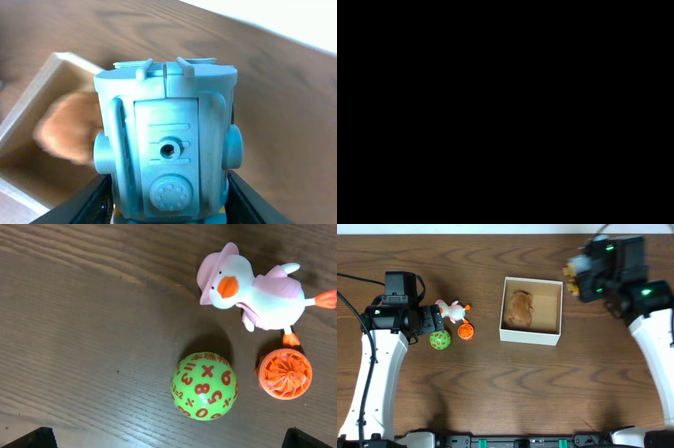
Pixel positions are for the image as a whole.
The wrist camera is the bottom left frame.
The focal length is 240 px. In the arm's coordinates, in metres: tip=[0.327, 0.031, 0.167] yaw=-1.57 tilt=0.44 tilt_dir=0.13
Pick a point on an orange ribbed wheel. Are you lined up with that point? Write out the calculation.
Orange ribbed wheel: at (283, 373)
Where the gripper would land: (171, 389)
Offset right in the image: about 0.110 m
Offset up in the image: about 0.016 m
Image right, in the arm's axes = (cos(yaw), sin(yaw)) = (cos(-1.57), sin(-1.57)) = (0.001, -1.000)
Image up, in the arm's axes = (-sin(yaw), cos(yaw)) = (1.000, 0.001)
Move = offset right * image right + offset up * image up = 0.110 * (0.001, -1.000) + 0.016 * (1.000, 0.001) = (0.016, -0.110) m
New position = tip + move = (0.327, 0.031) + (0.016, -0.110) = (0.343, -0.079) m
Length of the move = sqrt(0.016^2 + (-0.110)^2) = 0.111 m
Lined up (within 0.02 m)? 0.111 >= 0.02, so no
